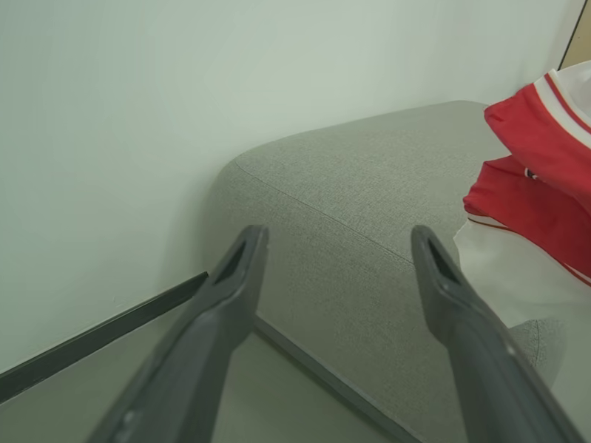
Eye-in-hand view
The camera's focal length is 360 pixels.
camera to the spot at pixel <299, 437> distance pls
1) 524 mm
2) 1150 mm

1)

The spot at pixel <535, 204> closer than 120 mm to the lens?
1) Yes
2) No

2)

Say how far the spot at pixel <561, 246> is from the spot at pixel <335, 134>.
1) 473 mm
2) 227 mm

1)

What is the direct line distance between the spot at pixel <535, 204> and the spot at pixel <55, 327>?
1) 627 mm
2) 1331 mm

1)

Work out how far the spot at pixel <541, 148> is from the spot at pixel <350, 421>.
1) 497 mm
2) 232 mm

1)

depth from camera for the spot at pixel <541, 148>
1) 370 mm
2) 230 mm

2)

